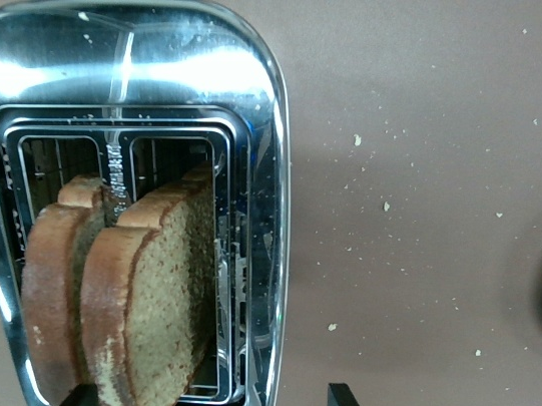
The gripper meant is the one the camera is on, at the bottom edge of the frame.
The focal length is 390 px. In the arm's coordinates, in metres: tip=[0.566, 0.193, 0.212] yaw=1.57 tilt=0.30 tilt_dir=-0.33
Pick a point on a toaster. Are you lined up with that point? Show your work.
Toaster: at (129, 90)
Where the gripper would land: (226, 337)
Gap right in the image: about -0.036 m
Gap up in the image: about 0.119 m
Image right, in the arm's axes = (cos(yaw), sin(yaw)) = (cos(1.57), sin(1.57)) = (0.001, 1.000)
Image up, in the arm's axes = (-sin(yaw), cos(yaw)) = (-1.000, 0.001)
Move = gap right * image right + gap up * image up = -0.036 * (0.001, 1.000) + 0.119 * (-1.000, 0.001) = (-0.119, -0.036) m
Target = tip + move = (0.566, 0.193) + (-0.119, -0.036) = (0.447, 0.157) m
Distance to move = sqrt((-0.119)^2 + (-0.036)^2) = 0.124 m
Lined up (within 0.02 m)? 0.124 >= 0.02, so no
